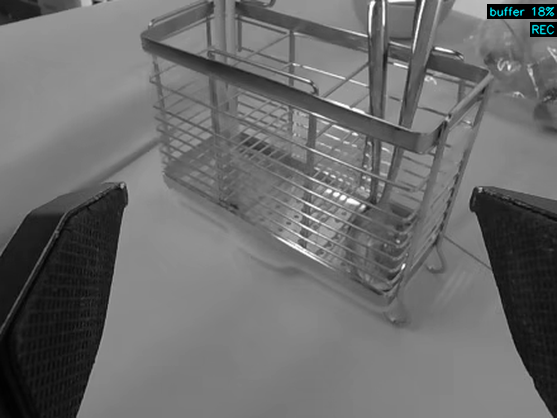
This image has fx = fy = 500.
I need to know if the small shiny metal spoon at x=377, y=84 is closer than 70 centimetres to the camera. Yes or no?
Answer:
yes
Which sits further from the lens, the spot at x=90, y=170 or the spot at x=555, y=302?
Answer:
the spot at x=90, y=170
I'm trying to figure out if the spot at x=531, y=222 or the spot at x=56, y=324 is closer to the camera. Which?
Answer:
the spot at x=56, y=324
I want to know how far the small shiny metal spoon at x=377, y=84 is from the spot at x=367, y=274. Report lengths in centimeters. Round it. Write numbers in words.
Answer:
twelve centimetres
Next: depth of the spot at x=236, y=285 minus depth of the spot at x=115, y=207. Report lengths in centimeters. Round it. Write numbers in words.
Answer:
twenty-four centimetres
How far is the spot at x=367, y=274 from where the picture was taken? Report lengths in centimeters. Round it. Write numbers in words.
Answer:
thirty-two centimetres
